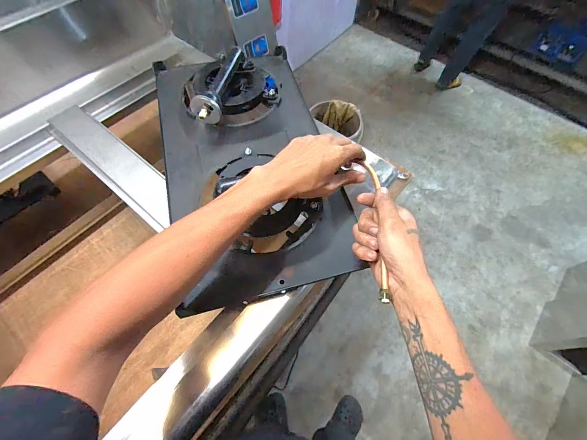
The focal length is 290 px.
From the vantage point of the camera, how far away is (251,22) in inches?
43.80

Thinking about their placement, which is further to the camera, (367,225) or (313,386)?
(313,386)

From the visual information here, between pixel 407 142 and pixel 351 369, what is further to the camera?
pixel 407 142

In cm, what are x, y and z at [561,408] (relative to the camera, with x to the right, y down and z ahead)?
(111.5, 78.3, 120.6)

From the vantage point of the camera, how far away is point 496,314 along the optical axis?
1.380 m

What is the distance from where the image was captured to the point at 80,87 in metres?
0.607

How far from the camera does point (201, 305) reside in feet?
1.319

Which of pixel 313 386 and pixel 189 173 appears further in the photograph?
pixel 313 386

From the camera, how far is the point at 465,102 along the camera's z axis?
201.9 centimetres

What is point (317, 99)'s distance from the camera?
2.051 metres

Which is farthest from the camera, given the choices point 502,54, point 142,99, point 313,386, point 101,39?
point 502,54

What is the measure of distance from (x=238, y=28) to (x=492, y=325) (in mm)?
1691

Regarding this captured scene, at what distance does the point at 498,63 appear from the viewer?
2165mm

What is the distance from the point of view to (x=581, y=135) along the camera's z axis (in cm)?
194.2

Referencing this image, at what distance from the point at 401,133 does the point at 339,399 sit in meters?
1.602

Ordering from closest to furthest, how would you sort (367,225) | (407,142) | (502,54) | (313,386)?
1. (367,225)
2. (313,386)
3. (407,142)
4. (502,54)

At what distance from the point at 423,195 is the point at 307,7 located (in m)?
1.432

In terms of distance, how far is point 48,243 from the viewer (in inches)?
26.88

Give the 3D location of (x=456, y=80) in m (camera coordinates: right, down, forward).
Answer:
(1.157, -0.989, 2.061)

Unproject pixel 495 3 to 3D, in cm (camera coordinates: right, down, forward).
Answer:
(118.6, -127.1, 170.5)

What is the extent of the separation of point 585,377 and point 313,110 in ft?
5.595

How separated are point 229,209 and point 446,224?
1613 mm

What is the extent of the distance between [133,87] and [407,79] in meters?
2.075
